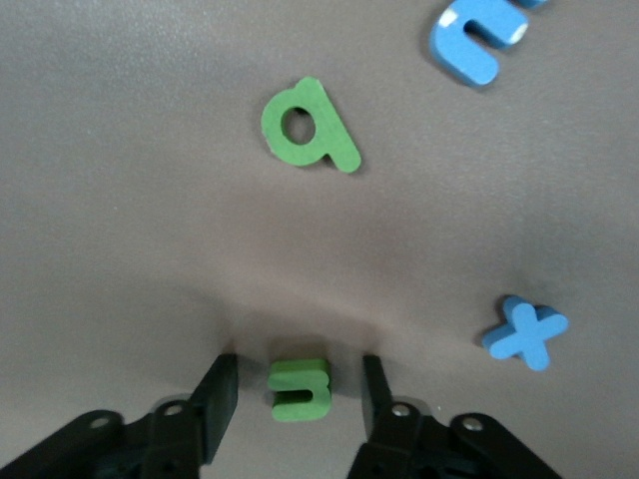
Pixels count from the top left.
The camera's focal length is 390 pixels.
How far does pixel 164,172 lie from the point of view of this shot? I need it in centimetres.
roughly 12.9 centimetres
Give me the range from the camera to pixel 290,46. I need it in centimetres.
roughly 11.9 centimetres
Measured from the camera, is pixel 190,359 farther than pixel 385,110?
yes
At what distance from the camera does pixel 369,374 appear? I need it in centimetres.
roughly 14.1 centimetres
